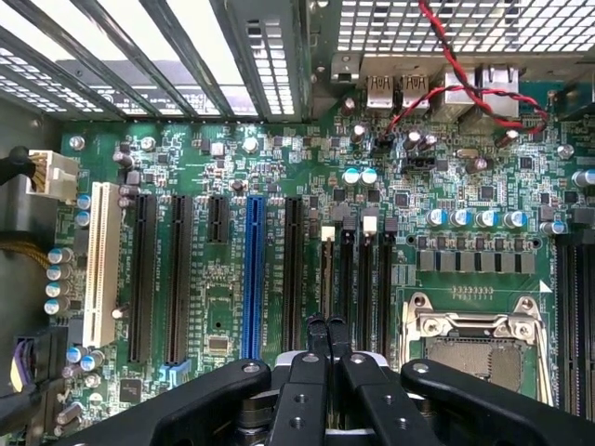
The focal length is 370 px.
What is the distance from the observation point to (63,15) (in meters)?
0.114

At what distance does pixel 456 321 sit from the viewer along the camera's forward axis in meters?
0.189

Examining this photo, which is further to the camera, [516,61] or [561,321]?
[561,321]

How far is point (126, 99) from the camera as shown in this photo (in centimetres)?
18.0

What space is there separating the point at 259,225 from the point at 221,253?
0.027 m

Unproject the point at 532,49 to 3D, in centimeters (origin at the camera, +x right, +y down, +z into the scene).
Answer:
(10.3, -7.8, 15.8)

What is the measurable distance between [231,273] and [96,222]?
74mm

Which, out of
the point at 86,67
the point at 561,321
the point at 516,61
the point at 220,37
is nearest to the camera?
the point at 220,37

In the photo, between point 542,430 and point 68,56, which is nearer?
point 542,430

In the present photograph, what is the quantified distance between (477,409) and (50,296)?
0.703ft

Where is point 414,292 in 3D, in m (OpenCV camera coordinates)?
(0.062, 0.034, 0.193)

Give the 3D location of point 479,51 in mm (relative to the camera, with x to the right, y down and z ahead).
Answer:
(81, -78, 161)

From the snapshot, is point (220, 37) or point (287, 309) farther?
point (287, 309)

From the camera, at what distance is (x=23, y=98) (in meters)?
0.178

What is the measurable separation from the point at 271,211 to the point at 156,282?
7.4 centimetres

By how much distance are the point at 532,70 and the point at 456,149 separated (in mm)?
49

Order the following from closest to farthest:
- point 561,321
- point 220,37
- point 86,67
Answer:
point 220,37
point 86,67
point 561,321

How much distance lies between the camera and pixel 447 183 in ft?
0.643

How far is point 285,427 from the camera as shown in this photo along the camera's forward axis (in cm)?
7.4

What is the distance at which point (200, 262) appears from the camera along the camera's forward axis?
0.200 m

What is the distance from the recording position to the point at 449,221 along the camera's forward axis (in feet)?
0.638

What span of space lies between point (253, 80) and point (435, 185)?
0.110 meters

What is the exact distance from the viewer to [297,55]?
5.23 inches
